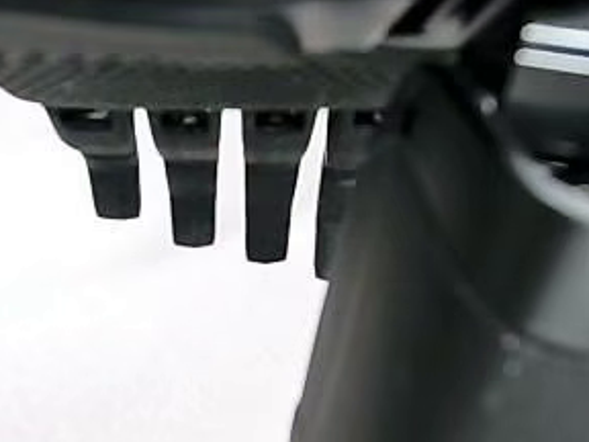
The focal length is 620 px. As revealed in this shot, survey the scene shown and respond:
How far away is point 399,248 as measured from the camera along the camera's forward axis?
6.2 cm

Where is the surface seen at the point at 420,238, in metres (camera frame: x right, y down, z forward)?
(0.012, 0.002, 0.060)

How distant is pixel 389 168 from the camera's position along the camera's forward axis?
6.6 centimetres

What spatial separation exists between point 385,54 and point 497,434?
0.042 m

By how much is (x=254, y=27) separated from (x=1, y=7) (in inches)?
0.97

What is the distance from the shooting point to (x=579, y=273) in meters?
0.051

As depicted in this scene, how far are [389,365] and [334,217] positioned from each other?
0.083 m

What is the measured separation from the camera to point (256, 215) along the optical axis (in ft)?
0.498

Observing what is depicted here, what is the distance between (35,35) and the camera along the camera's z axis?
0.065 m

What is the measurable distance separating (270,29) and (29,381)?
2.115 feet

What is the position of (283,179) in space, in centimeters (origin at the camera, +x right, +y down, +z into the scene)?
(-0.3, -0.9, 13.7)

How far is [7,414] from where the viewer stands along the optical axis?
588 mm

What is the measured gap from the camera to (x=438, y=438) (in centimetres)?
5.8

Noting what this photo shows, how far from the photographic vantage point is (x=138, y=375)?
0.719 metres

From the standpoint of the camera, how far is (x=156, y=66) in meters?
0.086

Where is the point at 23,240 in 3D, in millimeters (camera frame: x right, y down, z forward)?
(-293, 19, 645)
